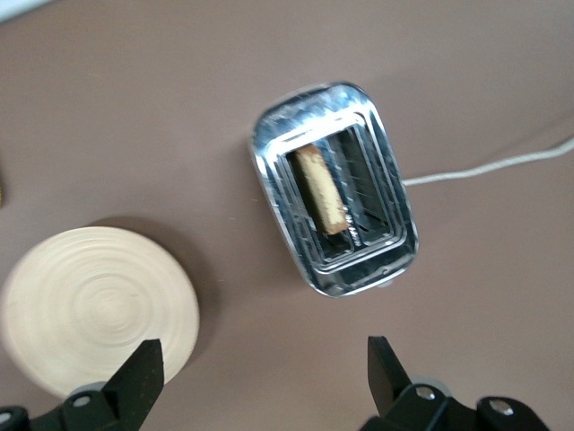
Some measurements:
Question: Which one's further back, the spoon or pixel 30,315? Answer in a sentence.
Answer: No spoon in view, so I can't say.

Question: How far from the camera would you say pixel 171,355 is? Answer in a sentence.
Answer: The z-distance from the camera to pixel 171,355 is 0.590 meters.

Question: From this vantage point, how far off is pixel 84,22? Answer in a sentence.
Answer: The picture puts pixel 84,22 at a depth of 0.514 meters.

